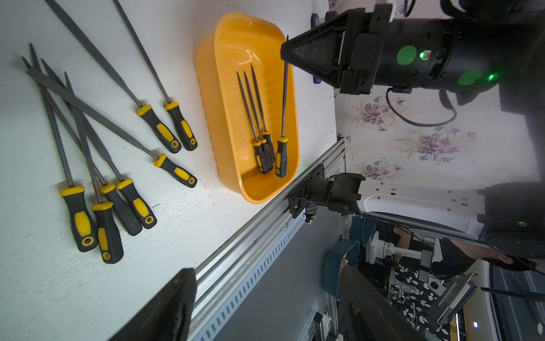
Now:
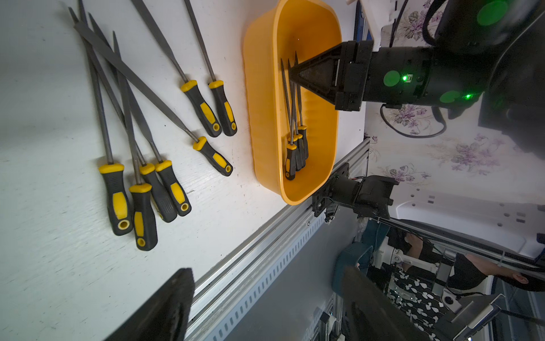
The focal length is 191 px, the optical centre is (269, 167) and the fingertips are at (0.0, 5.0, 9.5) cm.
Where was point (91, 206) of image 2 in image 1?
[55, 227]
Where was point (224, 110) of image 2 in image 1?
[181, 128]
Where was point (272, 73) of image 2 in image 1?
[219, 85]
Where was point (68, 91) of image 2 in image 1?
[26, 128]
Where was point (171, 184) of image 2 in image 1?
[133, 200]
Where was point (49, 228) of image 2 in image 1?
[14, 251]
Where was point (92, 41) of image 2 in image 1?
[45, 83]
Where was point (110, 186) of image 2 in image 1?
[72, 207]
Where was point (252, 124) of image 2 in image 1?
[212, 133]
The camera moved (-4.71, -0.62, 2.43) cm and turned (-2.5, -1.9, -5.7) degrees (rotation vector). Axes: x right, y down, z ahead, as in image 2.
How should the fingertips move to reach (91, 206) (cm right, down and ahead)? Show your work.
Same point in image 1: (55, 227)
Lens distortion: small
Without the rotation = (55, 227) rotated by (2.5, 1.9, 5.7) degrees = (67, 196)
Parallax in x = 67 - 91 = -24 px
Pixels from centre = 67 - 269 = -202 px
Depth = (focal length · move right - pixels from centre · move ahead) / parallax = (191 · (-4.71) - (-202) · 2.43) / (-24) = (-899.61 - (-490.86)) / (-24) = -408.75 / (-24) = 17.0 cm
Right of the camera ≈ -15.9 cm
Down from the camera ≈ 3.2 cm
From the fingertips = (right, down, depth) - fingertips = (-15.9, 3.2, 17.0) - (0.0, 5.0, 9.5) = (-15.9, -1.8, 7.5) cm
Is that point where the fingertips would close? no
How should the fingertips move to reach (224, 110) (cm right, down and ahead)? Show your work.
Same point in image 1: (181, 128)
Lens distortion: small
Without the rotation = (181, 128) rotated by (2.5, 1.9, 5.7) degrees = (192, 112)
Parallax in x = 192 - 224 = -32 px
Pixels from centre = 192 - 269 = -77 px
Depth = (focal length · move right - pixels from centre · move ahead) / parallax = (191 · (-4.71) - (-77) · 2.43) / (-32) = (-899.61 - (-187.11)) / (-32) = -712.5 / (-32) = 22.3 cm
Right of the camera ≈ -5.3 cm
Down from the camera ≈ -6.3 cm
From the fingertips = (right, down, depth) - fingertips = (-5.3, -6.3, 22.3) - (0.0, 5.0, 9.5) = (-5.3, -11.3, 12.8) cm
Is that point where the fingertips would close? no
